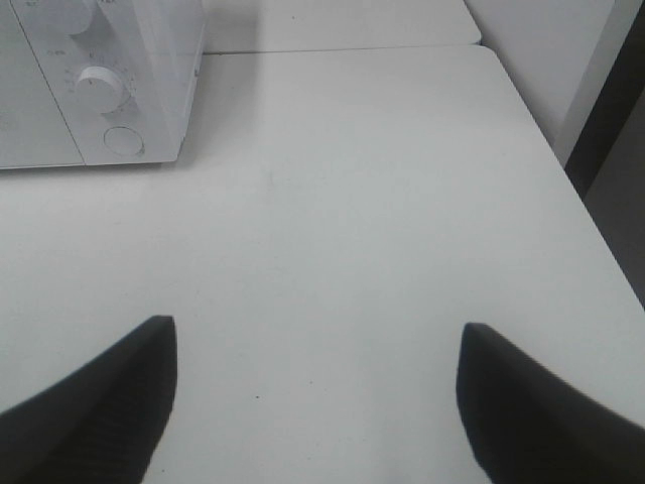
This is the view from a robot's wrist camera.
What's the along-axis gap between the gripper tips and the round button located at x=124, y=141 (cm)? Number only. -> 39.1
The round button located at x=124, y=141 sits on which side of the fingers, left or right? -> left
